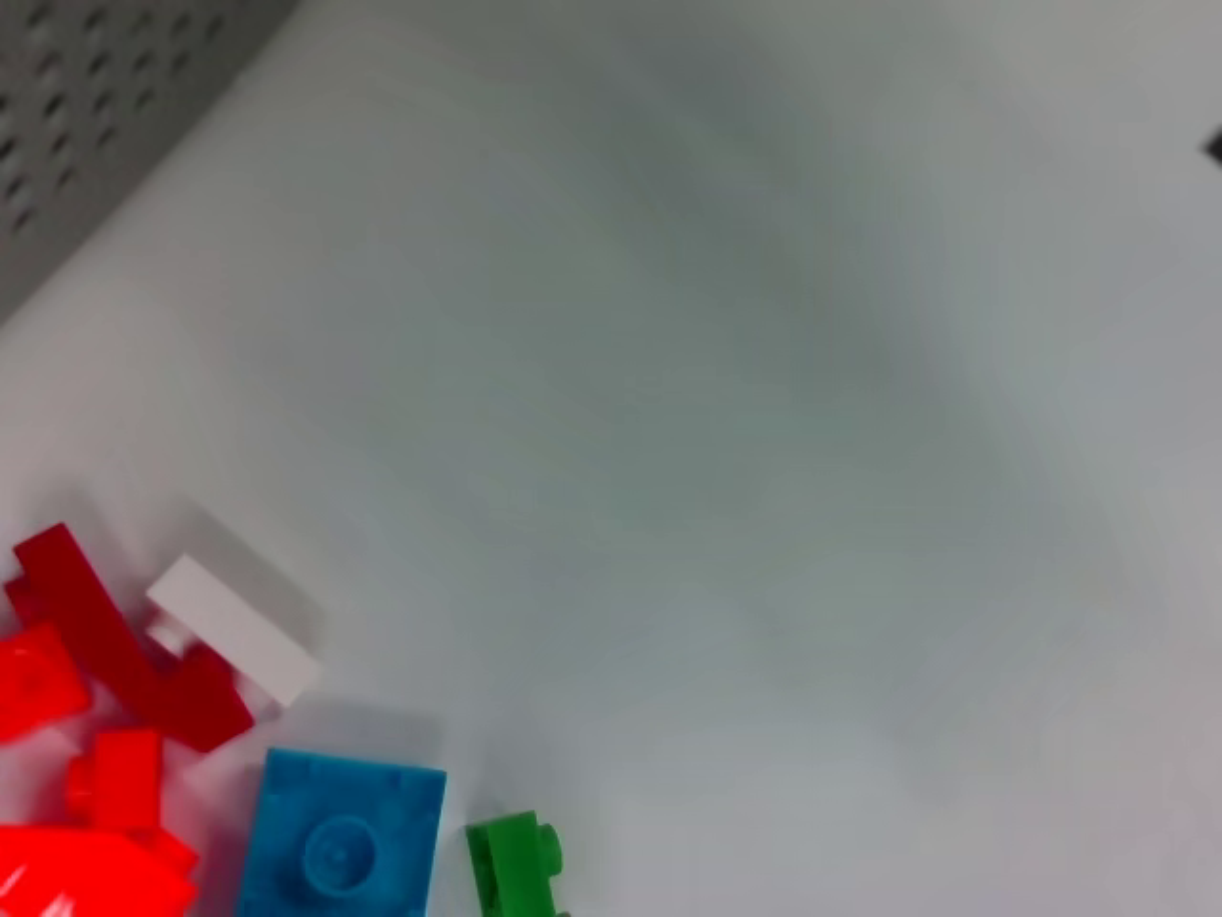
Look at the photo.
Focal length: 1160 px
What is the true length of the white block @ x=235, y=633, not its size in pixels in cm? It's about 3.1 cm long.
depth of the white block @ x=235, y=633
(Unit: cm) Depth: 20.3 cm.
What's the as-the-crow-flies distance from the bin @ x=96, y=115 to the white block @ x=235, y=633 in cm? About 8.8 cm, straight-line.
